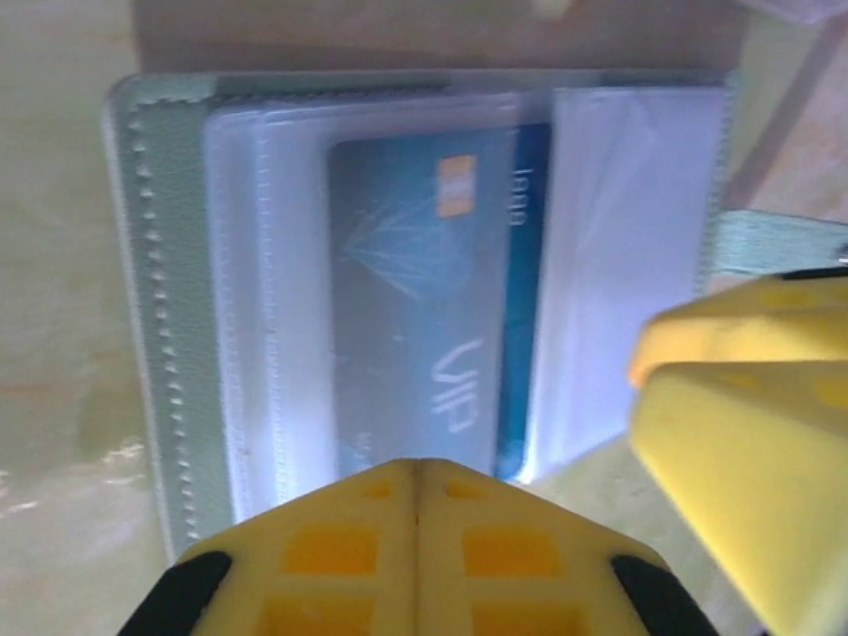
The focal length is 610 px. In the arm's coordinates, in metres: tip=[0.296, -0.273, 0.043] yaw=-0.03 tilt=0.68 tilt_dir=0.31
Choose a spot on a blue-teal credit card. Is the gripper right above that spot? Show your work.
Blue-teal credit card: at (419, 202)
Going straight down, the gripper lands at: (353, 403)
Gap right in the picture ≈ 0.014 m
Gap up in the picture ≈ 0.035 m
Picture right, in the arm's axes = (cos(yaw), sin(yaw)) = (cos(-0.03), sin(-0.03)) = (1.000, -0.030)
Picture up, in the arm's axes = (-sin(yaw), cos(yaw)) = (0.030, 1.000)
Move = gap right × picture right + gap up × picture up = 0.014 × (1.000, -0.030) + 0.035 × (0.030, 1.000) = (0.015, 0.035) m
Target = tip + move = (0.296, -0.273) + (0.015, 0.035) = (0.311, -0.238) m
Length of the move = √(0.015² + 0.035²) = 0.038 m
Lined up (within 0.02 m)? 0.038 ≥ 0.02, so no
